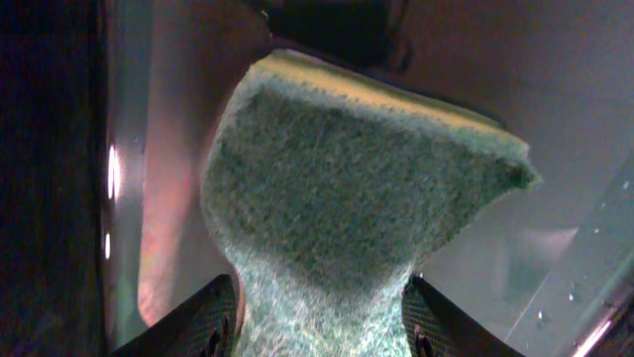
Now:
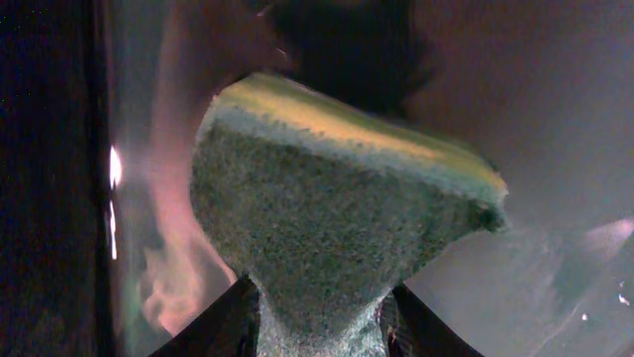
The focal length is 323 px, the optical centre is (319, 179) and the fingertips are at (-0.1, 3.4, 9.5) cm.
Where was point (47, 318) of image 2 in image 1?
[48, 319]
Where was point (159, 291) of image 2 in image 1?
[151, 292]
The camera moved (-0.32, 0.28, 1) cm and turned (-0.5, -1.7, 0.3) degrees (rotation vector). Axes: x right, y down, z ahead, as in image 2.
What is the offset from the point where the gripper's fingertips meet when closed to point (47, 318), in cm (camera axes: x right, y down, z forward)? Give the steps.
Same point in image 1: (48, 319)
Lens distortion: small
Corrected for the turn = (48, 319) rotated by (0.5, 1.7, -0.3) degrees = (66, 314)
Shift in x = 66 − 47 = 19 px
Pixels from centre = 66 − 319 = -253 px
Depth = (focal length × move right − pixels from centre × move ahead) ÷ shift = (323 × (-0.32) − (-253) × 1) ÷ 19 = (-103.36 − (-253)) ÷ 19 = 149.64 ÷ 19 = 7.9 cm
Right of the camera ≈ -6.8 cm
Down from the camera ≈ 3.5 cm
From the fingertips = (right, down, depth) − fingertips = (-6.8, 3.5, 7.9) − (-0.1, 3.4, 9.5) = (-6.7, 0.1, -1.6) cm
Between the fingers? no
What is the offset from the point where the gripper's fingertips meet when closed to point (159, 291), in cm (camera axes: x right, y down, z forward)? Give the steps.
Same point in image 1: (151, 292)
Lens distortion: small
Corrected for the turn = (151, 292) rotated by (0.5, 1.7, -0.3) degrees = (164, 288)
Shift in x = 164 − 159 = 5 px, too small to triangulate
Estimated depth ≈ 10.8 cm
Right of the camera = (x − centre x) × depth ÷ focal length = (159 − 319) × 10.8 ÷ 323 = -5.3 cm
Down from the camera = (y − centre y) × depth ÷ focal length = (291 − 179) × 10.8 ÷ 323 = 3.7 cm
From the fingertips = (right, down, depth) − fingertips = (-5.3, 3.7, 10.8) − (-0.1, 3.4, 9.5) = (-5.2, 0.3, 1.3) cm
Between the fingers? no
